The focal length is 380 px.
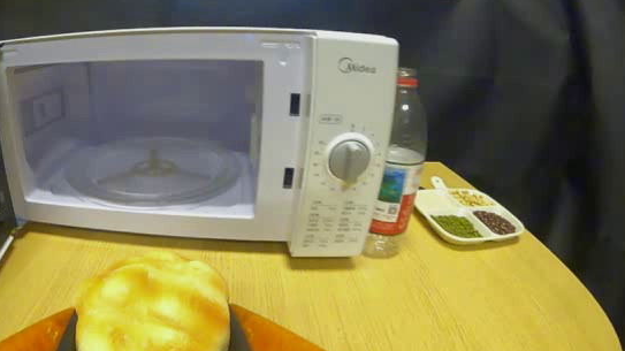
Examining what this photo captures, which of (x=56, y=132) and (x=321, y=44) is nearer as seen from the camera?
(x=321, y=44)

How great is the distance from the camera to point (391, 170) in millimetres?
369

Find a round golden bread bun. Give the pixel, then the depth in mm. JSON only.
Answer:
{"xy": [152, 326], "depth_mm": 100}

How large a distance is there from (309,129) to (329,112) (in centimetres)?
2.4

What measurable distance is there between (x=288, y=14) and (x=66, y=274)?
1.856ft

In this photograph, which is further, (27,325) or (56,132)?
(56,132)

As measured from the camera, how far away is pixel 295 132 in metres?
0.34

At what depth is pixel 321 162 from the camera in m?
0.33

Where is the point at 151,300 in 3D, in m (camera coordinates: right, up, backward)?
(-0.049, -0.048, -0.108)

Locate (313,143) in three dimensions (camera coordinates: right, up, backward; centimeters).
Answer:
(0.2, 3.0, -31.6)

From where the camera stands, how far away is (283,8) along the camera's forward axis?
1.952 ft

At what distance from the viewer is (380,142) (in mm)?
326

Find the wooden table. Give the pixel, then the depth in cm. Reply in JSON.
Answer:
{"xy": [443, 311], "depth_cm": 33.1}

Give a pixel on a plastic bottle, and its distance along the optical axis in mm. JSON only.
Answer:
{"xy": [401, 162], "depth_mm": 366}

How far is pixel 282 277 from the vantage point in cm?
35.0

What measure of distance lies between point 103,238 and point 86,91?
0.28 metres

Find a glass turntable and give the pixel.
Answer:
(152, 170)

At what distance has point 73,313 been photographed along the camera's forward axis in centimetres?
10.7

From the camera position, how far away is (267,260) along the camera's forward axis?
0.37 meters

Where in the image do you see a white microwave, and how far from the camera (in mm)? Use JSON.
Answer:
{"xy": [340, 128], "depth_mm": 313}

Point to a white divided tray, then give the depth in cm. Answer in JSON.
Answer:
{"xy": [465, 214], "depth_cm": 49.9}

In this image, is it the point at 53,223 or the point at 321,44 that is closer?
the point at 321,44

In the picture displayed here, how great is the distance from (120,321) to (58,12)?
2.311 ft
